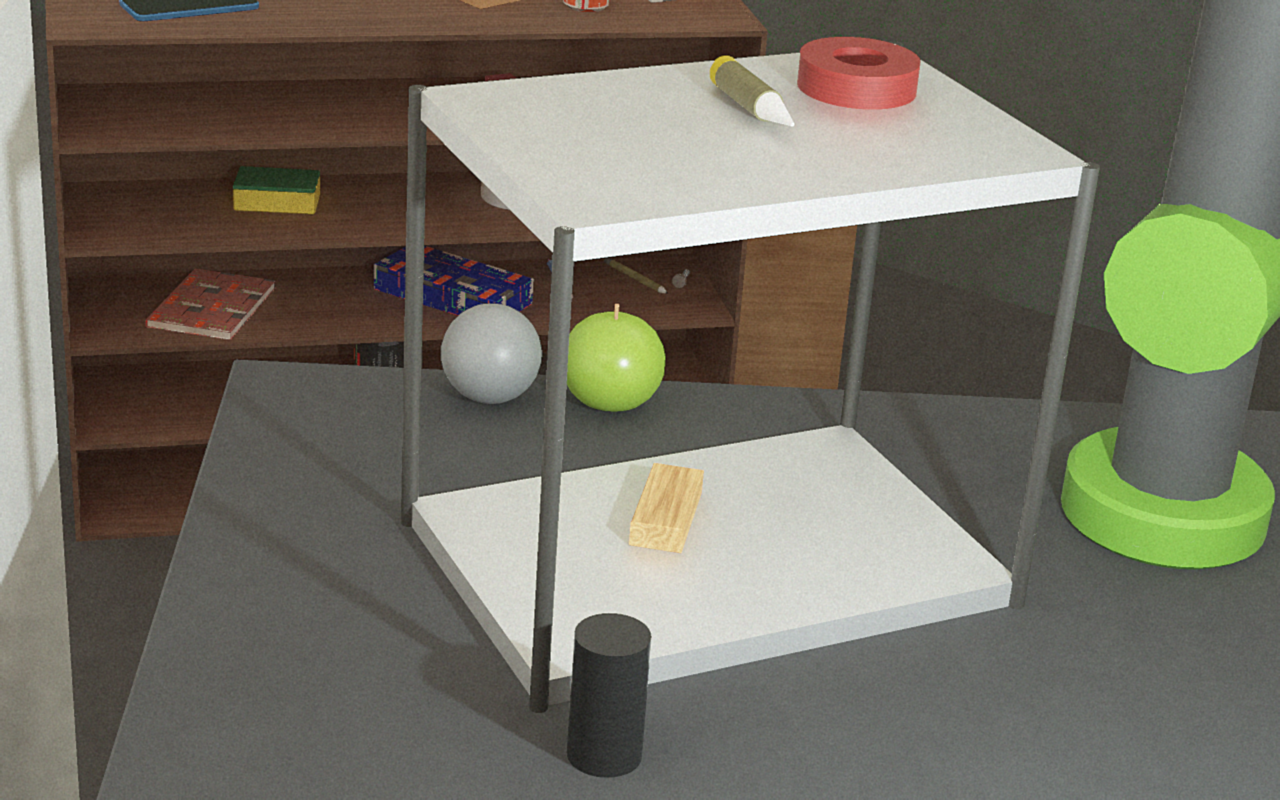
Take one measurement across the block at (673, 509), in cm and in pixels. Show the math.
Real size ≈ 3.5 cm
Edges: (640, 499), (693, 516)
Size in pixels = √((693 - 640)² + (516 - 499)²) = 56 px
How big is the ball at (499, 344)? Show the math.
Real size ≈ 6.5 cm
Edges: (456, 388), (526, 318)
Size in pixels = √((526 - 456)² + (388 - 318)²) = 99 px
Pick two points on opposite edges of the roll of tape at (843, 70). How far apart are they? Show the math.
Real size ≈ 6.6 cm
Edges: (799, 65), (917, 80)
Size in pixels = √((917 - 799)² + (80 - 65)²) = 119 px
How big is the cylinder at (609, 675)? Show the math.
Real size ≈ 8.4 cm
Edges: (602, 777), (614, 613)
Size in pixels = √((614 - 602)² + (777 - 613)²) = 164 px
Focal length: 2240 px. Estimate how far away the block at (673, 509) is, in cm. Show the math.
Depth = focal length × real size / size in pixels = 2240 × 3.5 / 56 = 140.0 cm
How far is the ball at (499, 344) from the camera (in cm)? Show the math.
Depth = focal length × real size / size in pixels = 2240 × 6.5 / 99 = 147.1 cm
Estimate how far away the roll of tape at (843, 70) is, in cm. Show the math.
Depth = focal length × real size / size in pixels = 2240 × 6.6 / 119 = 124.2 cm
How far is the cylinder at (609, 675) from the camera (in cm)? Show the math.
Depth = focal length × real size / size in pixels = 2240 × 8.4 / 164 = 114.7 cm
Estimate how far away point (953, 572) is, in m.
1.32
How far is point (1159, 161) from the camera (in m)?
3.63
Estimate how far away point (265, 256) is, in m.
3.11
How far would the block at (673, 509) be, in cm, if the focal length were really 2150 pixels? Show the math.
Depth = focal length × real size / size in pixels = 2150 × 3.5 / 56 = 134.4 cm
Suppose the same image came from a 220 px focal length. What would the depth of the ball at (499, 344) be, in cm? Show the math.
Depth = focal length × real size / size in pixels = 220 × 6.5 / 99 = 14.4 cm
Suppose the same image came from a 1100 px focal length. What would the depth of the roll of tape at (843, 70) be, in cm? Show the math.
Depth = focal length × real size / size in pixels = 1100 × 6.6 / 119 = 61.0 cm
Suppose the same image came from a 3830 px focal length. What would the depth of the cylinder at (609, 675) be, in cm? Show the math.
Depth = focal length × real size / size in pixels = 3830 × 8.4 / 164 = 196.2 cm
